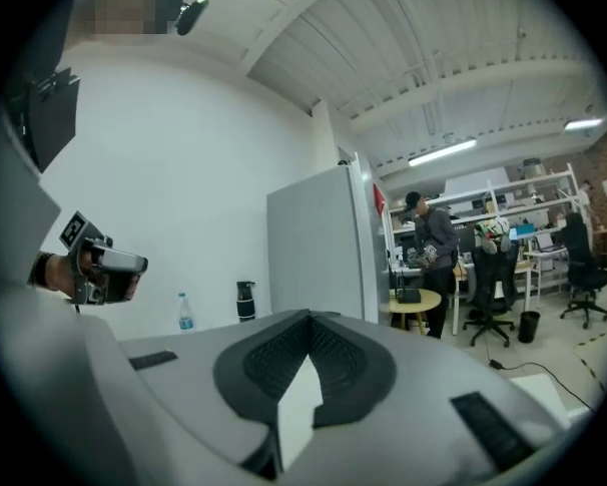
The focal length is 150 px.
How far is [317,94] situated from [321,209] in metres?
1.763

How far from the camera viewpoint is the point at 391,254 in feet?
8.630

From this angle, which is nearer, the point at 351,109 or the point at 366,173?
the point at 366,173

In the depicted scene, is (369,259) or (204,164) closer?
(369,259)

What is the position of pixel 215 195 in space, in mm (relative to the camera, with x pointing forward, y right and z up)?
(760, -493, 259)

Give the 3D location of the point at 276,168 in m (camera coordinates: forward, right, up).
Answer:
(1.080, -0.208, 0.570)

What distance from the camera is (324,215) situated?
629mm

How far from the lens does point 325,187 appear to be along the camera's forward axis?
629 mm

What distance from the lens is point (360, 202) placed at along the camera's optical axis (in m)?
0.528

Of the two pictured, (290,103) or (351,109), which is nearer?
(290,103)

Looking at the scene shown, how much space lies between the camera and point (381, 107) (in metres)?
1.393

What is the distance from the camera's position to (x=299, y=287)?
0.696m

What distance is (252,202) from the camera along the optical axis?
0.916 meters

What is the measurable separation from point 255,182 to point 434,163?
3.545 metres

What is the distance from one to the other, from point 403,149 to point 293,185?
2.899 meters

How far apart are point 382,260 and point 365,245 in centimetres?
21.5

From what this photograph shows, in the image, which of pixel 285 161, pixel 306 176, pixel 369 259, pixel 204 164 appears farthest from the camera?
pixel 306 176

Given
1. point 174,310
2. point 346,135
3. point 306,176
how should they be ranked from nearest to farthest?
point 174,310, point 306,176, point 346,135

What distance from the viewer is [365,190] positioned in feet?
1.730

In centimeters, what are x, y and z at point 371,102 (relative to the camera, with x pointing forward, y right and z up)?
(138.9, 86.4, 179.8)

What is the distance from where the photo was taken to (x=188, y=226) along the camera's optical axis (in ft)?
2.142

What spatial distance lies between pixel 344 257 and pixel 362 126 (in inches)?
83.37

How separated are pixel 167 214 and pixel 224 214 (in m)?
0.298
